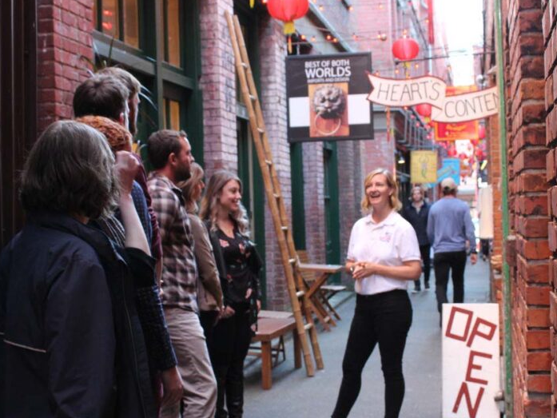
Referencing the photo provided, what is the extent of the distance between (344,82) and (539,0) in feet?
27.2

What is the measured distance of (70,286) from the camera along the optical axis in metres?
2.68

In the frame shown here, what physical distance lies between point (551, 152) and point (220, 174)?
13.4ft

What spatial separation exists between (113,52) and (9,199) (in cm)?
373

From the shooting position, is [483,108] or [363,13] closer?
[483,108]

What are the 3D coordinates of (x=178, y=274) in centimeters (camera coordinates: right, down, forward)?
(-56, 37, 504)

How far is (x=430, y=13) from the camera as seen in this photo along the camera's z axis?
82.5 ft

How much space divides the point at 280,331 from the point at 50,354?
609 cm

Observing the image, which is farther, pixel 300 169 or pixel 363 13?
pixel 363 13

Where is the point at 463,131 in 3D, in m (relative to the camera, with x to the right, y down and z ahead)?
(5.55, -2.33, 26.93)

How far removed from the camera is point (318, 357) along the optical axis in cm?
921

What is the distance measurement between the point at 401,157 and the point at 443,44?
39715 mm

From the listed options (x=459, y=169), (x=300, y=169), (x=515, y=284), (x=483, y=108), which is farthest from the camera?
(x=459, y=169)

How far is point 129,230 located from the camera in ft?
10.9

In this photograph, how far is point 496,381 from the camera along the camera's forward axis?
6821mm

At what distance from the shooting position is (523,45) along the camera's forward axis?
3457mm

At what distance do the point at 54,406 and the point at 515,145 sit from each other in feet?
7.76

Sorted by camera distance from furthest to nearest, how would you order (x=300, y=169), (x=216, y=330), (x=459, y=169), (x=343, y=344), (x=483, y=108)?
(x=459, y=169)
(x=300, y=169)
(x=343, y=344)
(x=483, y=108)
(x=216, y=330)

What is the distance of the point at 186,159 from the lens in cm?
521

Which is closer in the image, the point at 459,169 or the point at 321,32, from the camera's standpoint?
the point at 321,32

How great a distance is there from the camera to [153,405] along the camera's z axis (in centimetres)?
301

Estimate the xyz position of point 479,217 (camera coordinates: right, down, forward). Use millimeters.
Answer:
(2830, 124, 12557)

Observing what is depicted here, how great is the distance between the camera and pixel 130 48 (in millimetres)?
7952
